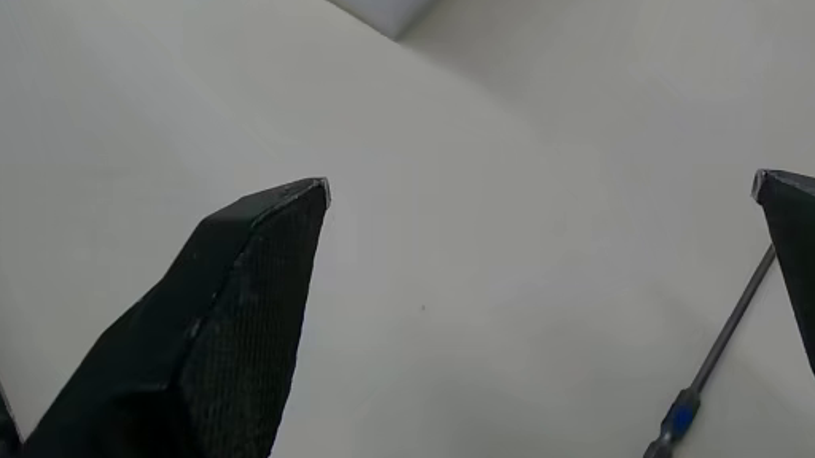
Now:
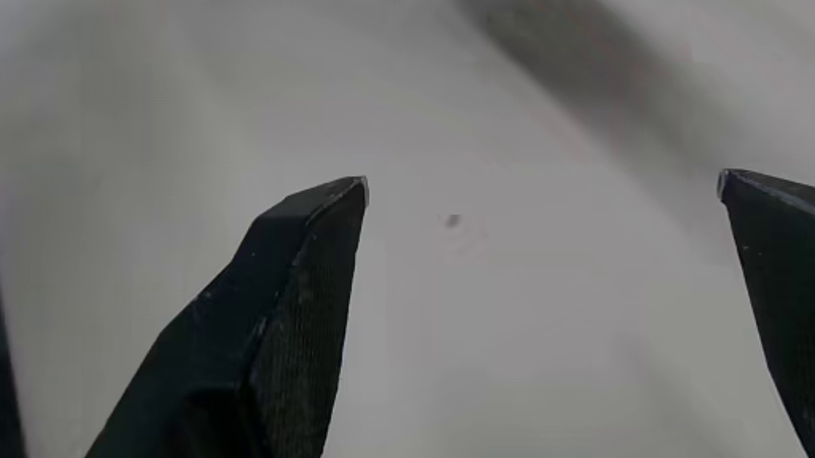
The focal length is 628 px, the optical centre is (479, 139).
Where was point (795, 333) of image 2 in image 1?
on the gripper
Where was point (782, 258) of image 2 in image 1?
on the gripper
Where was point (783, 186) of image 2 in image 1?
on the gripper
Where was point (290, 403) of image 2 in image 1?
on the gripper
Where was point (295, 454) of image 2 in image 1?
on the gripper
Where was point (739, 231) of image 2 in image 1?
on the gripper
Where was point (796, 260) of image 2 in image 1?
on the gripper
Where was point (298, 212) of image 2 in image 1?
on the gripper
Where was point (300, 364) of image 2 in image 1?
on the gripper
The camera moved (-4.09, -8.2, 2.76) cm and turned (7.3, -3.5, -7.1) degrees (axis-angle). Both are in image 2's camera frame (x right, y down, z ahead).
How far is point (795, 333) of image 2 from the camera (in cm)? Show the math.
Same point in image 1: it moves with the camera, so can't triangulate
Estimated depth ≈ 8.0 cm
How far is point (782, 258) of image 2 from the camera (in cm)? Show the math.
Same point in image 1: it moves with the camera, so can't triangulate
Estimated depth ≈ 8.3 cm
